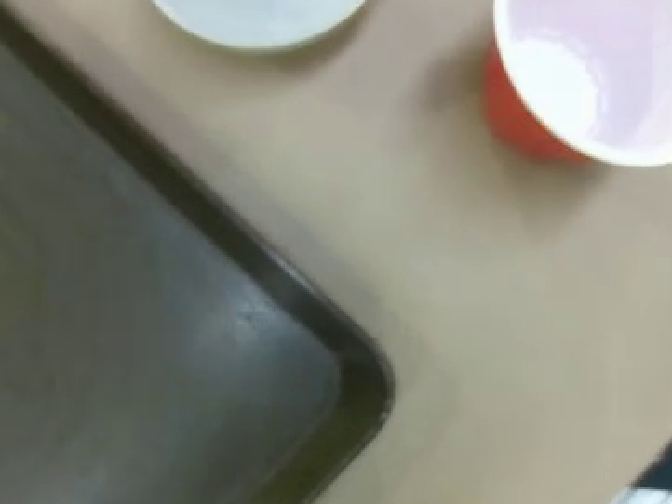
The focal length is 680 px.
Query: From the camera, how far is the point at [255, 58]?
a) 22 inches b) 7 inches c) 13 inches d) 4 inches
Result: c)
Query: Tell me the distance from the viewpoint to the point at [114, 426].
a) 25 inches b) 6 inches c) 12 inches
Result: c)
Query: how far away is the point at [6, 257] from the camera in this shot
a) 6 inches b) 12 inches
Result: b)
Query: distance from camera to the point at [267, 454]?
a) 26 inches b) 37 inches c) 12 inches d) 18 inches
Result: c)
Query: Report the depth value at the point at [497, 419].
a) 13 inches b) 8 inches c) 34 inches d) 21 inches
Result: a)
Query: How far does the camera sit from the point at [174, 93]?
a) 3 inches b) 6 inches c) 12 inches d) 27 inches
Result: c)
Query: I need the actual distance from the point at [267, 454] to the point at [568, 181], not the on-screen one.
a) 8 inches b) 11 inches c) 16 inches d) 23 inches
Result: a)
